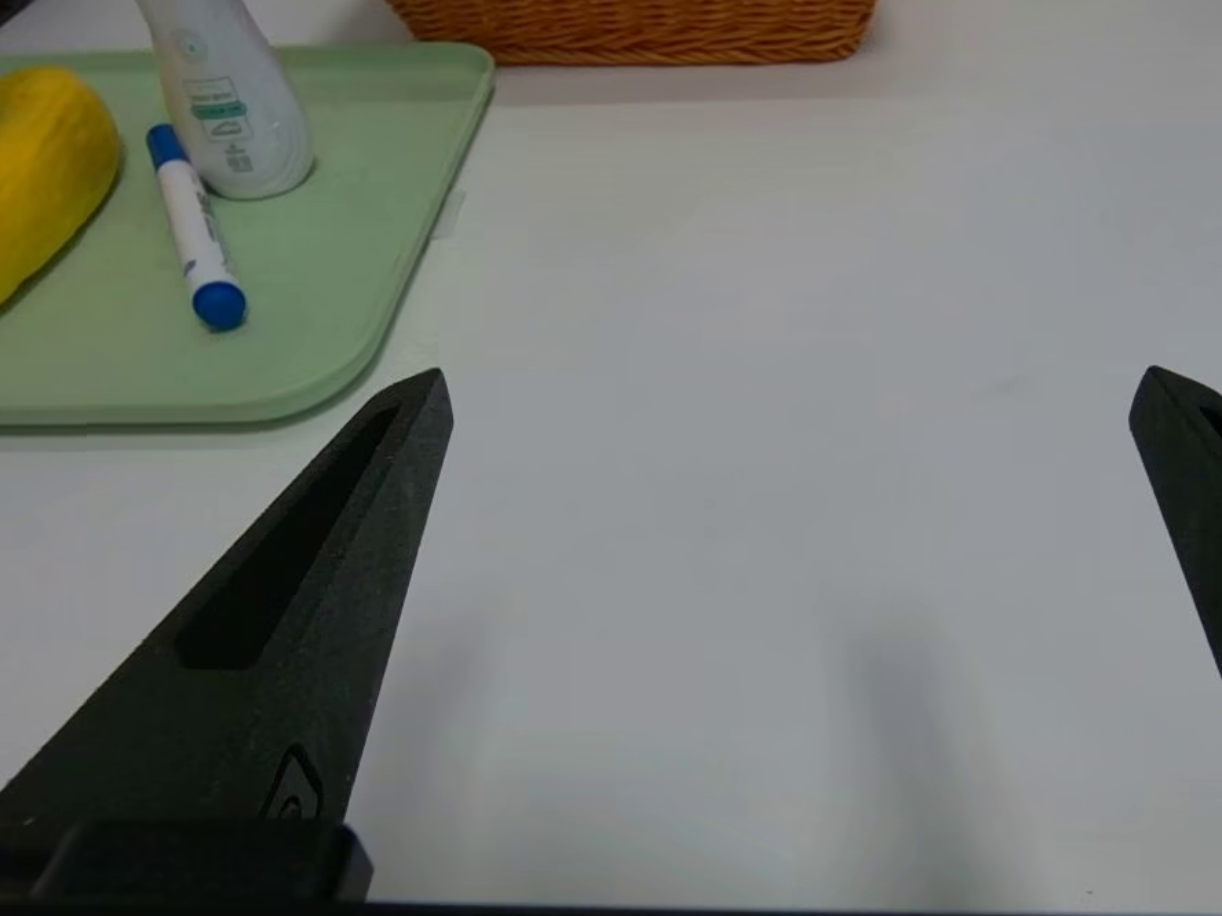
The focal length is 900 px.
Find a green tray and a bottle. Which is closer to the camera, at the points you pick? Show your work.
Green tray: pixel (94, 351), depth ≈ 29.4 cm
Bottle: pixel (236, 110), depth ≈ 33.5 cm
Compare the depths: 29.4 < 33.5
Closer: green tray
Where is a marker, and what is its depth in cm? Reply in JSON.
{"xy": [216, 296], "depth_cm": 29.0}
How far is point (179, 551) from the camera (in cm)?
23.6
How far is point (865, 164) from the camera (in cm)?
37.4
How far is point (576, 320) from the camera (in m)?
0.303
